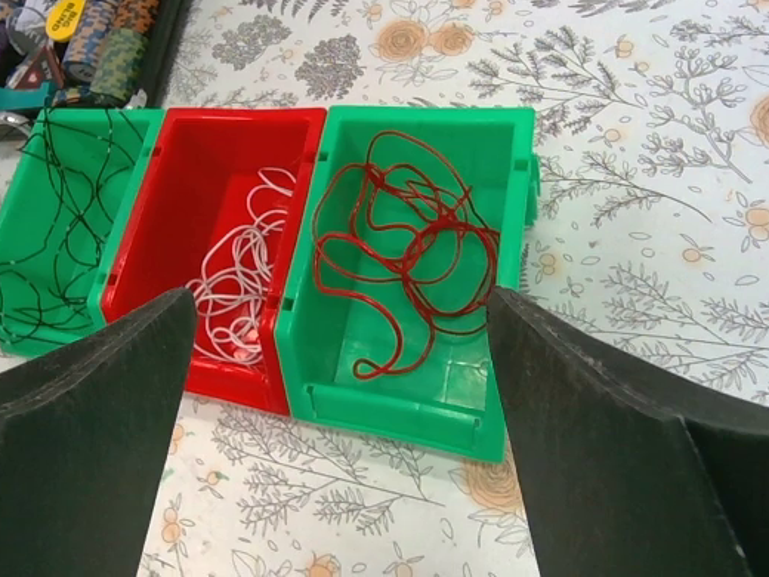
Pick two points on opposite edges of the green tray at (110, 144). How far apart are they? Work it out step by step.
True size ≈ 18.2 cm
Opposite edges: (22, 353), (91, 110)
Apparent size = √((91 - 22)² + (353 - 110)²) = 253 px
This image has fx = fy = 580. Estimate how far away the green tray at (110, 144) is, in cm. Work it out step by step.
Distance from the camera = focal length × true size / apparent size = 580 × 18.2 / 253 = 41.7 cm
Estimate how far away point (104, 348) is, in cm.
10.0
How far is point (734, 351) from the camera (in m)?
0.30
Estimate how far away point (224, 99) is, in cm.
49.3
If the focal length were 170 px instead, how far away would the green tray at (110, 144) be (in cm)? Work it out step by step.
Distance from the camera = focal length × true size / apparent size = 170 × 18.2 / 253 = 12.2 cm
